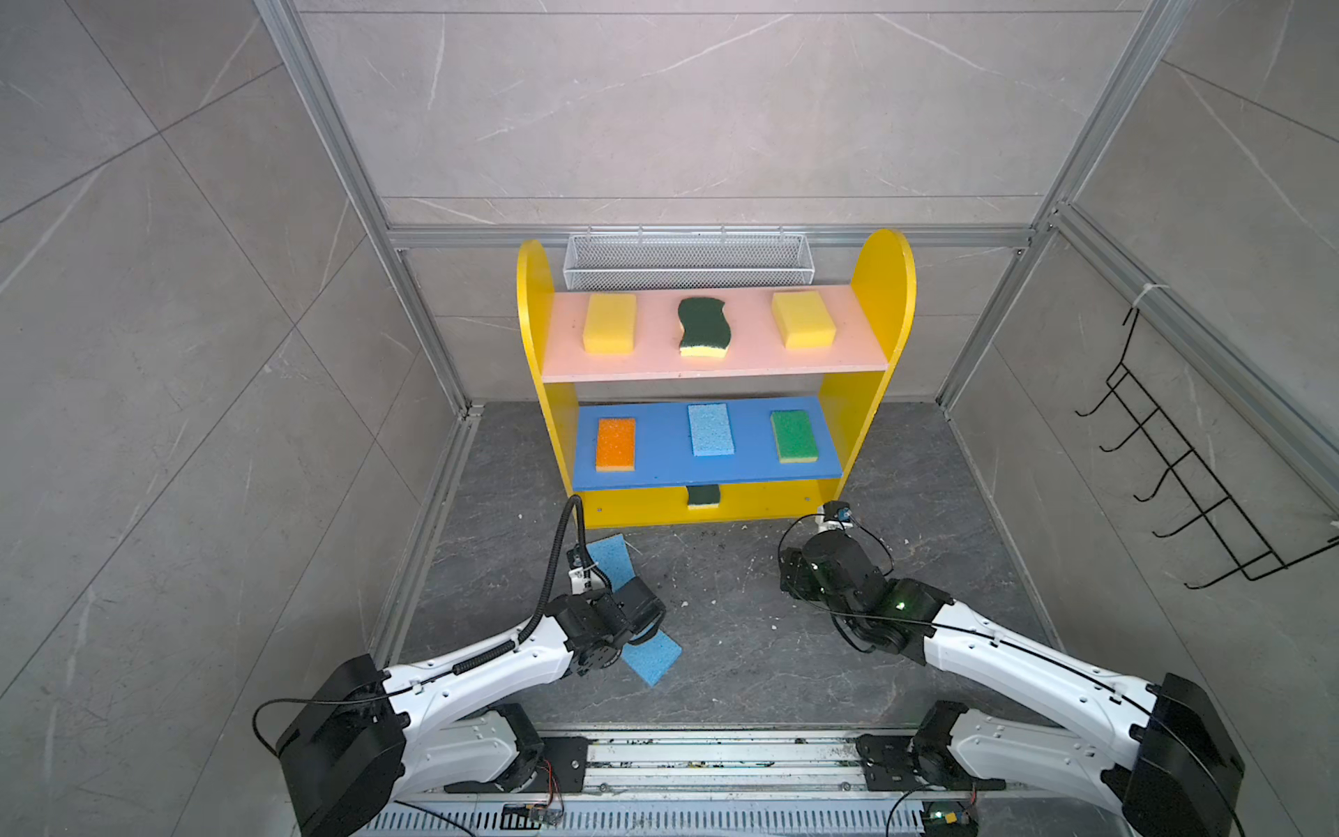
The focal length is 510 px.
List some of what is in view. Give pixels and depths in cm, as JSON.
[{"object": "orange sponge", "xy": [616, 438], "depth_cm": 94.7}, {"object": "bright green sponge", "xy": [795, 440], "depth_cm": 94.4}, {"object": "yellow shelf with coloured boards", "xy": [706, 404], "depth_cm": 100.7}]
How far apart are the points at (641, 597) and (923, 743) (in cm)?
41.8
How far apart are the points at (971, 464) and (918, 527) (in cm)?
28.0
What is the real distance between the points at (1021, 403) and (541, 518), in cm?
97.5
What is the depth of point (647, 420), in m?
0.98
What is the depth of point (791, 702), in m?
0.81
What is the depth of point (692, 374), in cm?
71.0
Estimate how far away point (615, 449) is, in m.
0.93
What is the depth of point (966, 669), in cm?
52.5
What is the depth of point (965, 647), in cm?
51.7
